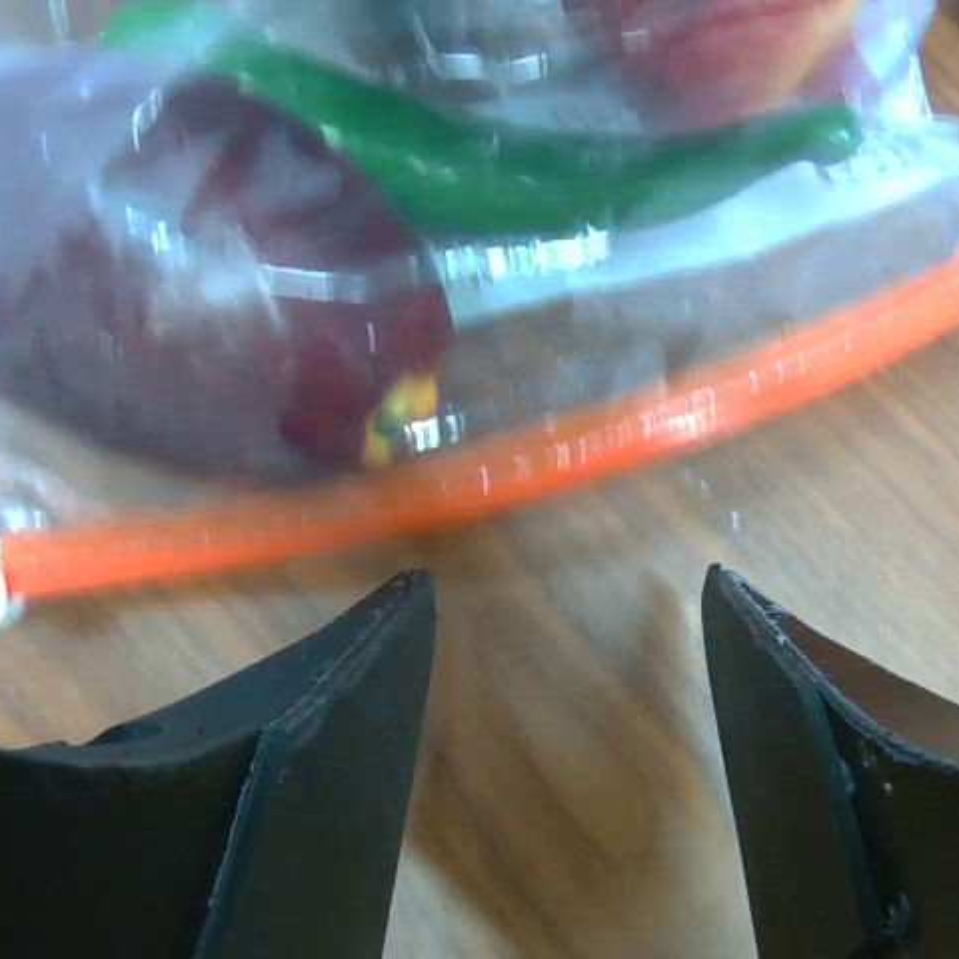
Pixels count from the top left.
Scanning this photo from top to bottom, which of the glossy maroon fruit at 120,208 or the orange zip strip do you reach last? the orange zip strip
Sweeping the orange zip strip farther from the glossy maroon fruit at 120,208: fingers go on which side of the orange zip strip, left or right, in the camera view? left
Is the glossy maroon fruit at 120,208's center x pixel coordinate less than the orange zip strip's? yes
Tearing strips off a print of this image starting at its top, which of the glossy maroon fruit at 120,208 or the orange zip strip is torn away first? the glossy maroon fruit
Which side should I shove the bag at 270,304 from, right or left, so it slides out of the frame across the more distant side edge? left
